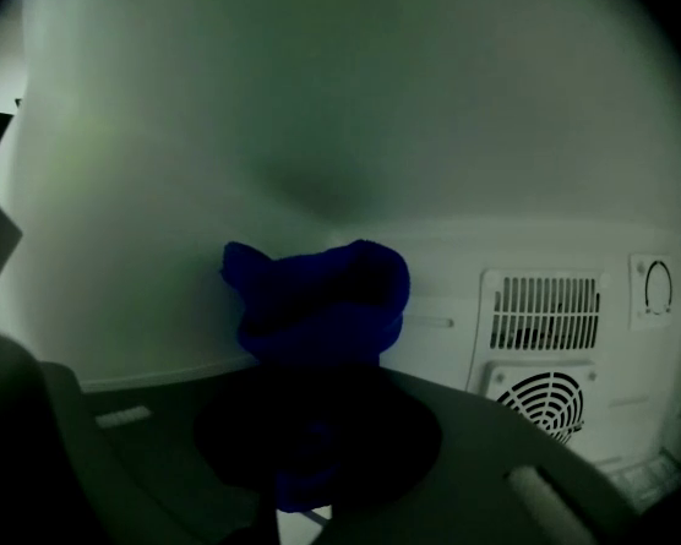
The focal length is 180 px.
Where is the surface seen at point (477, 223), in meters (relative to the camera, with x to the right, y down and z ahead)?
(0.093, -0.033, 0.110)

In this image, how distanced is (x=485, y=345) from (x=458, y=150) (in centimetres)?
11.6

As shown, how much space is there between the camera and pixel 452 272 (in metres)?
0.117

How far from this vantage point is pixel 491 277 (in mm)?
106

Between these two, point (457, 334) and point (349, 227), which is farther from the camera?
point (349, 227)

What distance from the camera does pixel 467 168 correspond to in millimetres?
70

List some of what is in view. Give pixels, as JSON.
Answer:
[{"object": "dial", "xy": [657, 287]}, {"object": "vent grille", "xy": [539, 316]}, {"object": "bunched dark blue cloth", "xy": [319, 303]}]

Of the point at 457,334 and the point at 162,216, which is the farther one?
the point at 457,334

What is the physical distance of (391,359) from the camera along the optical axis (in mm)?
128

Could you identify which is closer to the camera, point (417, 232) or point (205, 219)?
point (205, 219)

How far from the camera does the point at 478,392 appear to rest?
0.319 ft

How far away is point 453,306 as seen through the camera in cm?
11.5

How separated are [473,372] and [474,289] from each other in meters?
0.056

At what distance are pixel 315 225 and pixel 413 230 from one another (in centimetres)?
7.3

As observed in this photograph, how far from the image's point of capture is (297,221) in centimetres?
12.1

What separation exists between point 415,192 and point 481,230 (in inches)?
2.27

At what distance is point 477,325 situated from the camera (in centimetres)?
10.7

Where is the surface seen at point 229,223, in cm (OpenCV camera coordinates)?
(-5.5, -2.5, 8.1)
